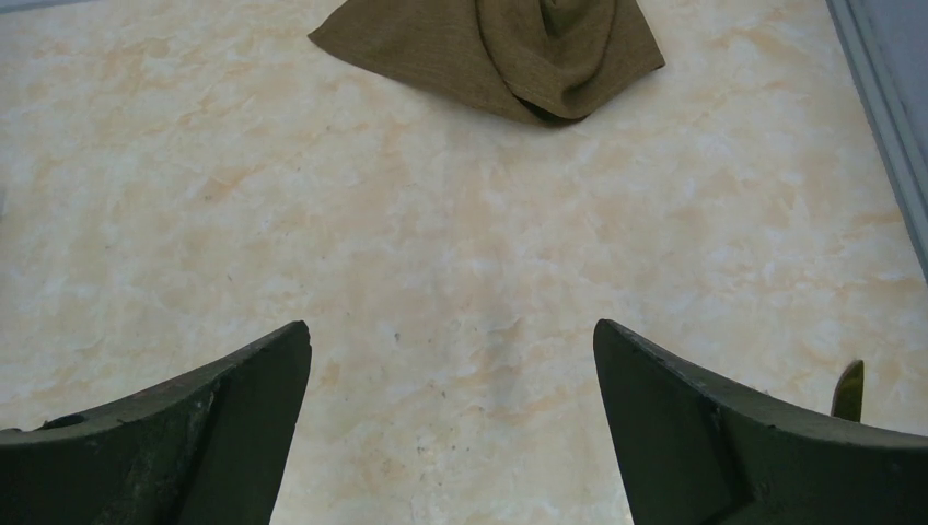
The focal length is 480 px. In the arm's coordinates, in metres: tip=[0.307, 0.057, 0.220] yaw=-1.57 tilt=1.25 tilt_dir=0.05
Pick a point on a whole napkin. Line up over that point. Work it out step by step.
Whole napkin: pixel (533, 59)
Where the gripper would land: (498, 400)
Error right in the image ≈ 0.039 m
Error up in the image ≈ 0.250 m
Image right, in the arm's axes = (cos(yaw), sin(yaw)) = (cos(-1.57), sin(-1.57)) = (0.001, -1.000)
Image up, in the arm's axes = (-sin(yaw), cos(yaw)) = (1.000, 0.001)
Move = error right · image right + error up · image up = 0.039 · (0.001, -1.000) + 0.250 · (1.000, 0.001) = (0.250, -0.039) m
New position = tip + move = (0.307, 0.057) + (0.250, -0.039) = (0.557, 0.018) m
Distance to move = √(0.250² + (-0.039)²) = 0.253 m
Lined up before the move (within 0.02 m)? 0.253 ≥ 0.02, so no
